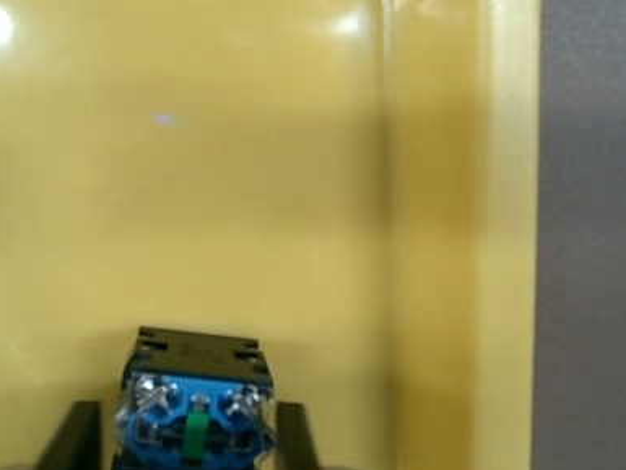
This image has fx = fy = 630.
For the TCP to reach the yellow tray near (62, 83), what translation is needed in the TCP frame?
left 31 millimetres / up 91 millimetres / forward 2 millimetres
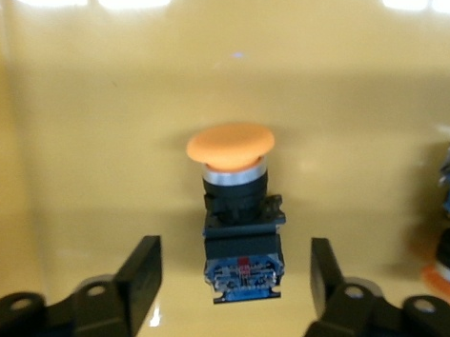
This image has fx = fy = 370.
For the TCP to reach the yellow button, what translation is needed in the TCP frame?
left 3 millimetres / up 48 millimetres / forward 0 millimetres
